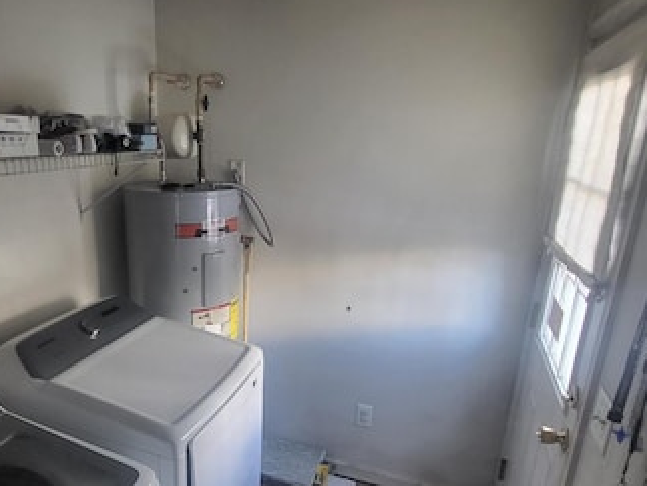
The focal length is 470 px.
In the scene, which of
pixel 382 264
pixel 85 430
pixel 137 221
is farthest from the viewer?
pixel 382 264

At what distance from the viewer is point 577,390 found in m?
1.46

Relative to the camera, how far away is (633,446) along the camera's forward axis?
3.26ft

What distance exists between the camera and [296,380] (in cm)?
255

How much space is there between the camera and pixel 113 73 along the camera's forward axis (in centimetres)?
213

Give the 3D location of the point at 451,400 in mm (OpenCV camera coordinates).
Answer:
(583, 792, 2405)

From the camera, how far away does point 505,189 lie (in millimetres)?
2214

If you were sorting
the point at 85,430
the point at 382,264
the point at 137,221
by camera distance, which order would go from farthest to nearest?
the point at 382,264
the point at 137,221
the point at 85,430

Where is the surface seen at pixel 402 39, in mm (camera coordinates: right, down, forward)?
(287, -832, 2200)

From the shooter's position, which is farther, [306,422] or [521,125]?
[306,422]

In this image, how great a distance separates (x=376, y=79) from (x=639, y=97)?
106 centimetres

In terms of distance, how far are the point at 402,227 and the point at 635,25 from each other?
1.06 meters

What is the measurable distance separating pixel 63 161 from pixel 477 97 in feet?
5.42

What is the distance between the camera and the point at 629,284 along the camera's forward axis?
1.28 m

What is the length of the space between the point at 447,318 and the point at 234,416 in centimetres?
121

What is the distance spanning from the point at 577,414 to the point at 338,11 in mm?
1800

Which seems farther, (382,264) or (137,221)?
(382,264)

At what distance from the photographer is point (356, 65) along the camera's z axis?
2.25 meters

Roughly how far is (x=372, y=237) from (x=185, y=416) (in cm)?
135

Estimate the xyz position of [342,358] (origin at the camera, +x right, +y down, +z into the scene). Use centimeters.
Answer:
(7, 62, 248)

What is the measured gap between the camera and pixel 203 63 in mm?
2365

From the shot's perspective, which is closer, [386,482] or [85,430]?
[85,430]

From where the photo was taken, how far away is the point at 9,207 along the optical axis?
1.56 meters
